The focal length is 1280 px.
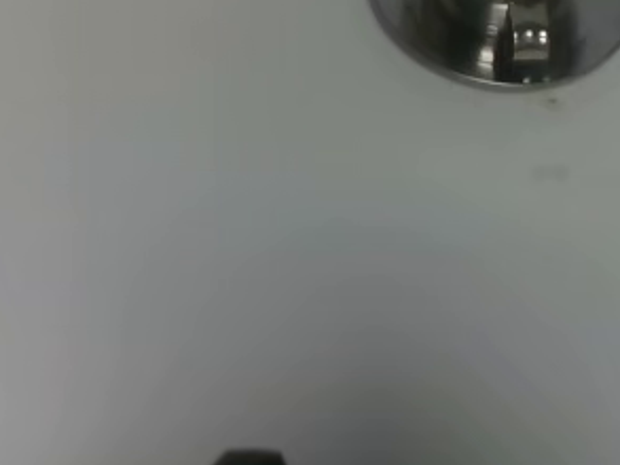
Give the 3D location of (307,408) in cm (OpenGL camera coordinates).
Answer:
(0.0, -5.0, -36.6)

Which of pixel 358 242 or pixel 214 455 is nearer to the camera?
pixel 214 455

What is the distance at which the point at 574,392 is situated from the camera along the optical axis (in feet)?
1.207

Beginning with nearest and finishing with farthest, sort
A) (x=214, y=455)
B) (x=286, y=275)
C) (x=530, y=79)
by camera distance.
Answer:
(x=214, y=455), (x=286, y=275), (x=530, y=79)

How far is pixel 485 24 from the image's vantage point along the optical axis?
1.347ft

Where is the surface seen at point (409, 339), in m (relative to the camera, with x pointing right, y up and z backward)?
(0.029, -0.031, -0.376)

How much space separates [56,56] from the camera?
426mm

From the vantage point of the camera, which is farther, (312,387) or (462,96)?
(462,96)

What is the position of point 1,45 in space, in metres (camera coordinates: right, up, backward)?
(-0.098, 0.061, -0.428)

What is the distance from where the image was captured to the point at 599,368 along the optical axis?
371 mm

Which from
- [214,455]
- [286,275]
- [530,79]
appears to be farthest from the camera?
[530,79]

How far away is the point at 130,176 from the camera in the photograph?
1.323 feet

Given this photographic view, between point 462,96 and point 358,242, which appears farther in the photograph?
point 462,96

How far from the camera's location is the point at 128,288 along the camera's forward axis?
38.4 centimetres

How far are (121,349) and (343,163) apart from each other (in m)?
0.089

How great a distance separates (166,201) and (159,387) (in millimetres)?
61

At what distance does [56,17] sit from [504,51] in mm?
148

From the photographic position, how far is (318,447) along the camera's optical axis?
36.0 centimetres

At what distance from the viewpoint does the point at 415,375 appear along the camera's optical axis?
0.370 m

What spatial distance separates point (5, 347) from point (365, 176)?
116 millimetres

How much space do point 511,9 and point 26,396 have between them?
0.186 meters

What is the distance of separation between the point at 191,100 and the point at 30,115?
0.161ft

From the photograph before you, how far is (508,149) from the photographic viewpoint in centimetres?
40.9
